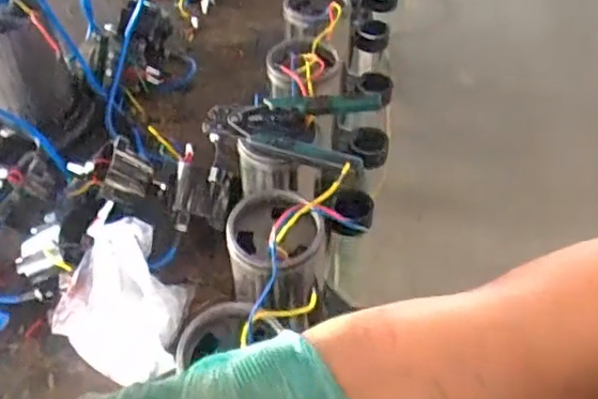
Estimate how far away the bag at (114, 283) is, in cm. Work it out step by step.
Edge pixels: (152, 226), (90, 367)
True span ~ 16.3 cm
Span in pixels = sqrt((152 - 90)**2 + (367 - 226)**2) = 154 px
Focal length ~ 620 px
Depth = focal length * true span / span in pixels = 620 * 16.3 / 154 = 65.6 cm
